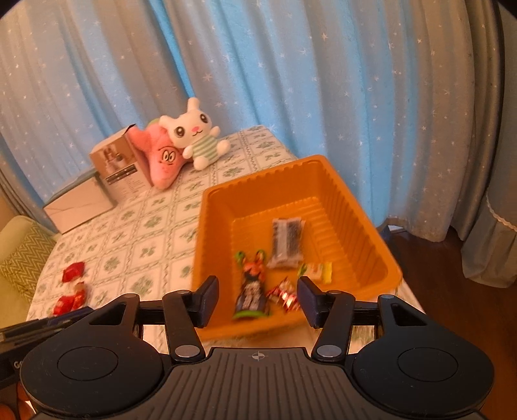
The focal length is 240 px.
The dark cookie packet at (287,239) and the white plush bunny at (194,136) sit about 41 centimetres from each other.
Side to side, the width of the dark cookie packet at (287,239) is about 4 centimetres.
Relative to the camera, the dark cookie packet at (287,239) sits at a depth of 33 centimetres.
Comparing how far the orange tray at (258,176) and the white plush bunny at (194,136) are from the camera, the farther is the white plush bunny.
